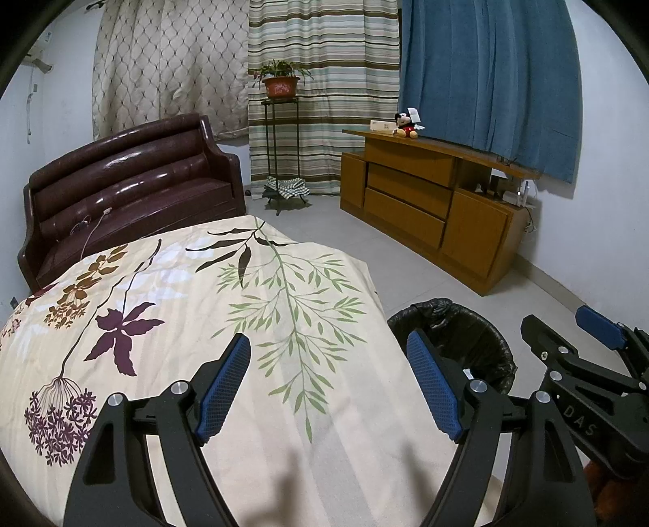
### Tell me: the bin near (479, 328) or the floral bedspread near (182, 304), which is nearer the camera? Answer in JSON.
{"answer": "floral bedspread"}

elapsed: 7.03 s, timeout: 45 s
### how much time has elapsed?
7.03 s have elapsed.

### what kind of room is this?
It looks like a bedroom with a sofa and a wooden cabinet along the walls.

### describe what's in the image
Black gripper jaws with blue pads reach over a cream floral bedspread, with a black-lined bin, a brown wooden cabinet, a maroon sofa, a potted plant on a stand and curtains beyond.

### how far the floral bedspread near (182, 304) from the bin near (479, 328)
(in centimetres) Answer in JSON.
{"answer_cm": 48.6}

